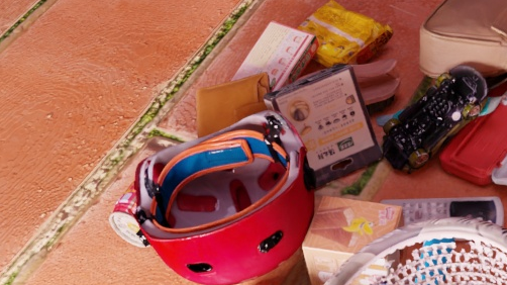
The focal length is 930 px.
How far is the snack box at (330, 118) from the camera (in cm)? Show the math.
Edge pixels: (304, 76), (345, 176)
Physical size across the view ≈ 13.6 cm
Size in the image = √((345 − 304)² + (176 − 76)²) = 108 px
Distance from the camera = focal length × physical size / size in the image = 930 × 13.6 / 108 = 117.1 cm
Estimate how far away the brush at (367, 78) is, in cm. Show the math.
Edge pixels: (297, 80), (397, 63)
Physical size across the view ≈ 13.3 cm
Size in the image = √((397 − 297)² + (80 − 63)²) = 101 px
Distance from the camera = focal length × physical size / size in the image = 930 × 13.3 / 101 = 122.5 cm
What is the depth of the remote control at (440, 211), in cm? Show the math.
Edge pixels: (381, 202), (501, 201)
Physical size across the view ≈ 14.2 cm
Size in the image = √((501 − 381)² + (202 − 201)²) = 120 px
Distance from the camera = focal length × physical size / size in the image = 930 × 14.2 / 120 = 110.0 cm
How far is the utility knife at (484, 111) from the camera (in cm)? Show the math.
Edge pixels: (377, 121), (500, 103)
Physical size across the view ≈ 15.9 cm
Size in the image = √((500 − 377)² + (121 − 103)²) = 124 px
Distance from the camera = focal length × physical size / size in the image = 930 × 15.9 / 124 = 119.2 cm
